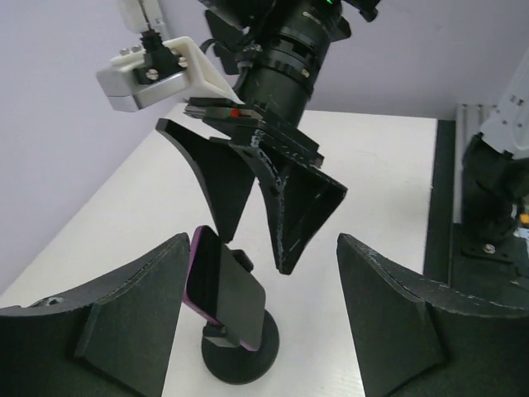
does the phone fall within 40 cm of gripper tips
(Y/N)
Y.

